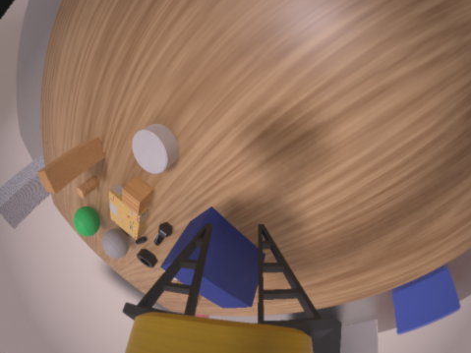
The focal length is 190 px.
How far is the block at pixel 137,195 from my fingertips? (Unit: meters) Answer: 0.145 meters.
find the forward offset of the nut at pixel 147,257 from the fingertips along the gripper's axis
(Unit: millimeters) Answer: 97 millimeters.
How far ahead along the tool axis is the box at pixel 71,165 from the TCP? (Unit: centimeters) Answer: 5.2 centimeters.
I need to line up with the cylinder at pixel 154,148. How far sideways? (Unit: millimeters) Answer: Left: 78 millimeters.
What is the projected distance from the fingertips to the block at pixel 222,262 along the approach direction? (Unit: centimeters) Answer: 2.0 centimeters.
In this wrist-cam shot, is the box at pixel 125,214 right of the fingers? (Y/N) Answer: N.
